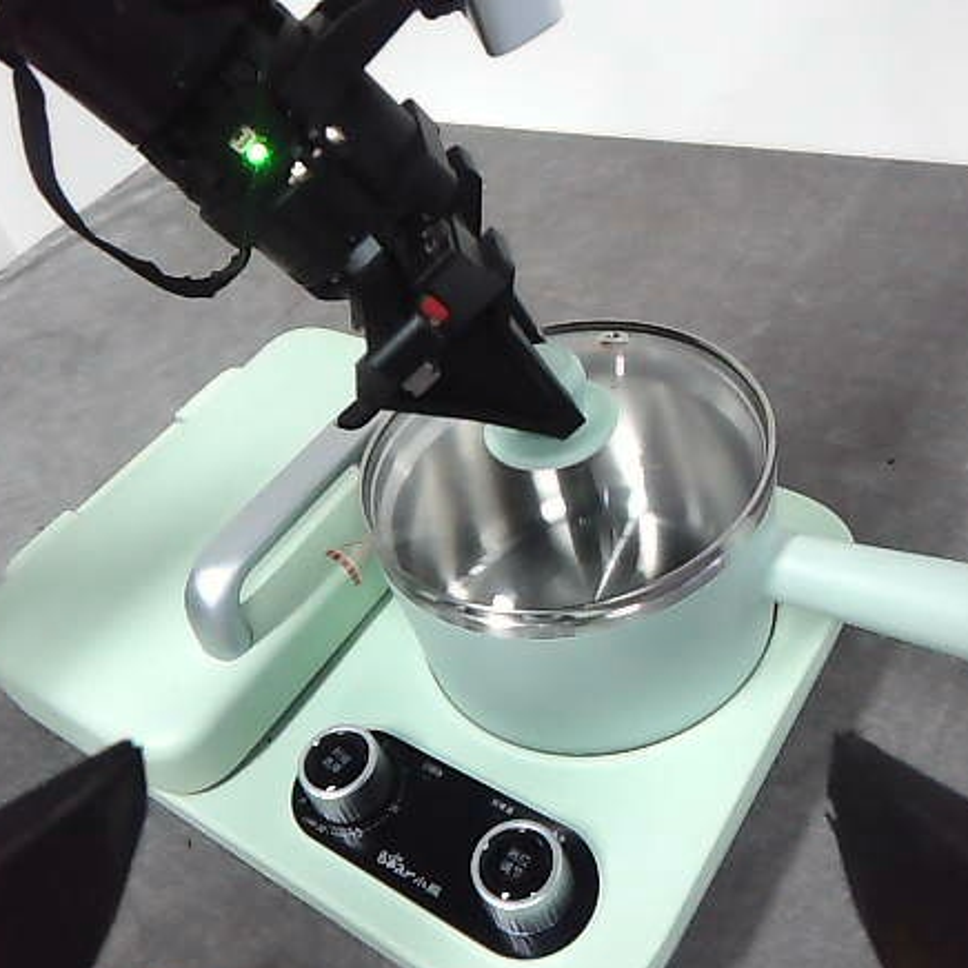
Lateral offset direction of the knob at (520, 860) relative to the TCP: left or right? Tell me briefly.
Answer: The knob at (520, 860)? right.
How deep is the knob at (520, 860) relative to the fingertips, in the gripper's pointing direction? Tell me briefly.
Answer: Roughly 7.2 inches ahead of the tips.
